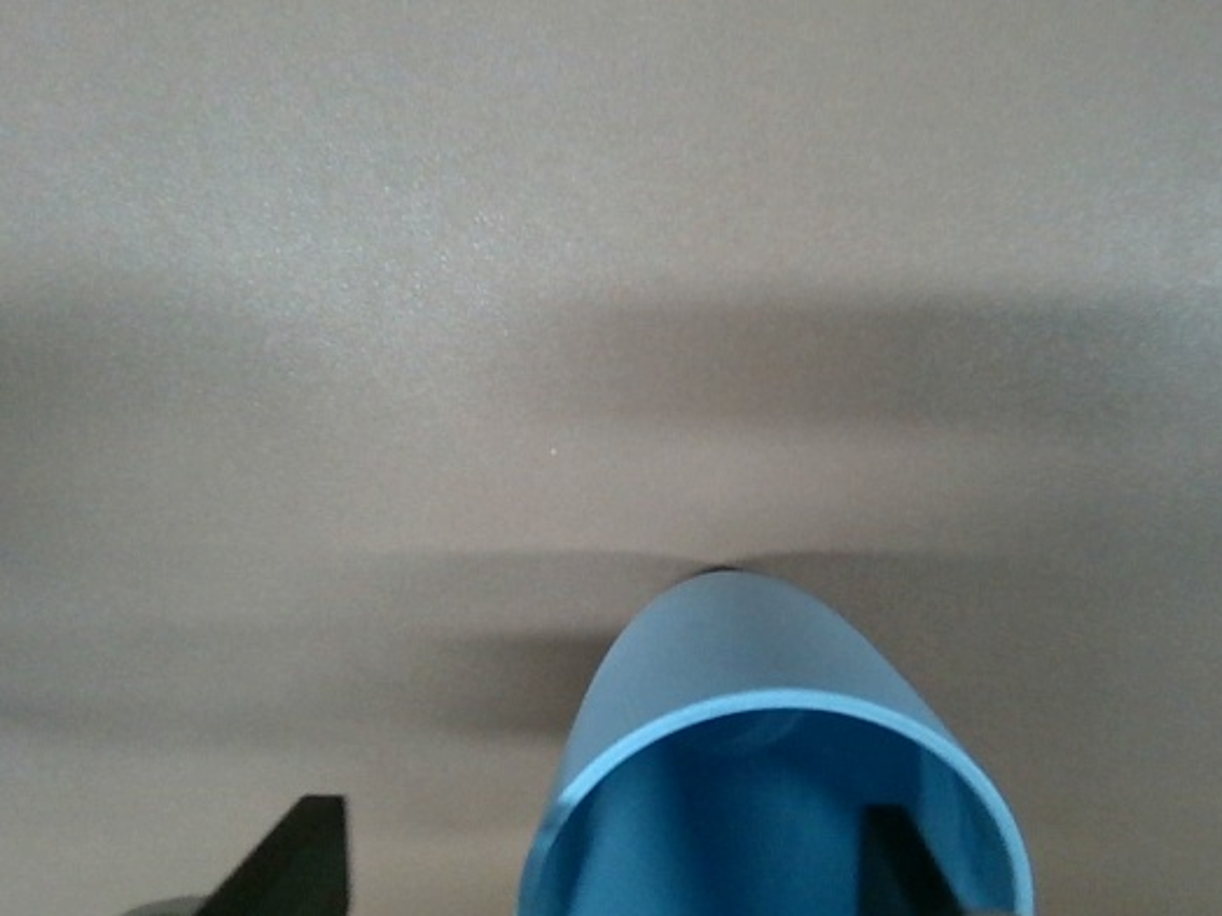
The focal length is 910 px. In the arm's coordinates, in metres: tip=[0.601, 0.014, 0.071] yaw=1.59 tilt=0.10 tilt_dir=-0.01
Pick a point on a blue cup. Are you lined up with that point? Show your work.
Blue cup: pixel (688, 889)
Where the gripper would land: (622, 702)
Error right in the image ≈ 0.016 m
Error up in the image ≈ -0.021 m
Image right, in the arm's axes = (cos(yaw), sin(yaw)) = (cos(1.59), sin(1.59)) = (-0.019, 1.000)
Image up, in the arm's axes = (-sin(yaw), cos(yaw)) = (-1.000, -0.019)
Move = error right × image right + error up × image up = 0.016 × (-0.019, 1.000) + (-0.021) × (-1.000, -0.019) = (0.021, 0.016) m
New position = tip + move = (0.601, 0.014) + (0.021, 0.016) = (0.622, 0.030) m
Distance to move = √(0.021² + 0.016²) = 0.026 m
Lined up (within 0.02 m)? 0.026 ≥ 0.02, so no
